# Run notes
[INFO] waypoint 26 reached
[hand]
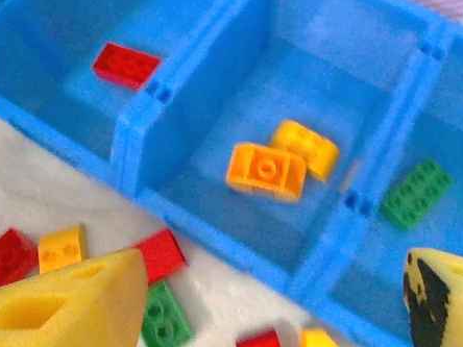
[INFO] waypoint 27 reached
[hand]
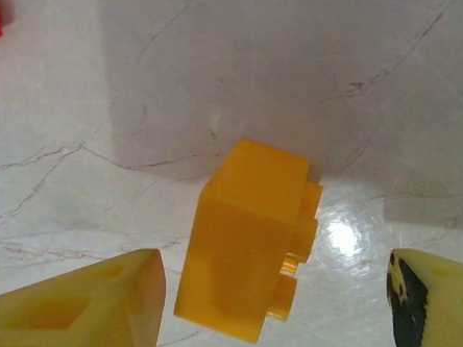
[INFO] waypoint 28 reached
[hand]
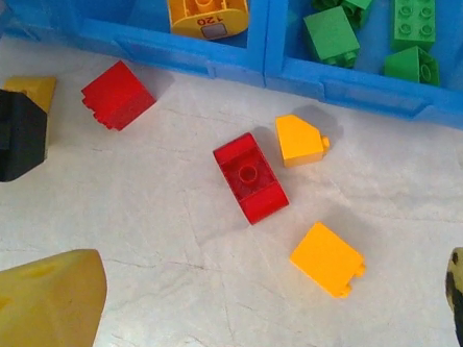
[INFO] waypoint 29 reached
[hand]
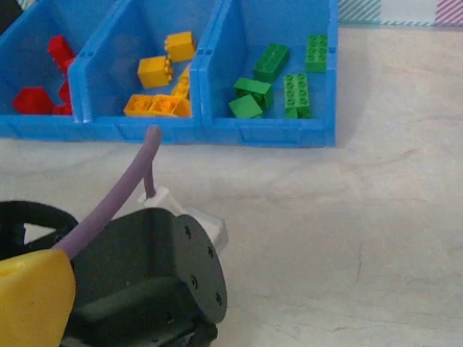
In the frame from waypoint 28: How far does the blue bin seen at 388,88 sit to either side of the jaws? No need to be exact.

Right 8 centimetres

